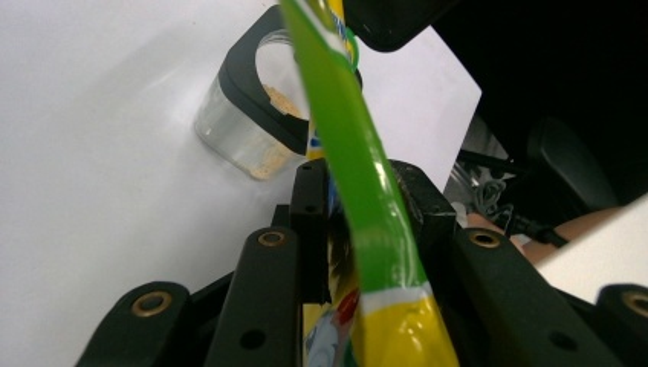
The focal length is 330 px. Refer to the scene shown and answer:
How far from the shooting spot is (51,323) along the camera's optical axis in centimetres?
16.8

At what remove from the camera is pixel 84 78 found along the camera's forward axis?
201mm

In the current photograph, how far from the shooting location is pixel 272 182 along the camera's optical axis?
9.98 inches

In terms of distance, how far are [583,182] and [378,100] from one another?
25.0 cm

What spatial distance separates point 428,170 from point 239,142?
213 mm

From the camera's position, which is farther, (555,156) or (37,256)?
(555,156)

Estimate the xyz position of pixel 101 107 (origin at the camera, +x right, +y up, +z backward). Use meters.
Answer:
(-0.137, 0.047, -0.203)

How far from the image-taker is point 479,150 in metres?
1.491

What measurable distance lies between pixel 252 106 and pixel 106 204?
0.107 metres

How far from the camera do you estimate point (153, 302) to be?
61 mm

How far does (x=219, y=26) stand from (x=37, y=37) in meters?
0.115

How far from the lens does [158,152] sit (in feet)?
0.703

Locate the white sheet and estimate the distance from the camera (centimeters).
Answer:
(98, 153), 19.6 centimeters

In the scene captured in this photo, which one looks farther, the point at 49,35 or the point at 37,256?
the point at 49,35

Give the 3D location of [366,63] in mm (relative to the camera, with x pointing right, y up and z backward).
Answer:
(43, 123, -339)

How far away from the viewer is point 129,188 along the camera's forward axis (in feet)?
0.659

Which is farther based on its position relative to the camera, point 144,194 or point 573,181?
point 573,181

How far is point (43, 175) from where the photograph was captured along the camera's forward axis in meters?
0.180
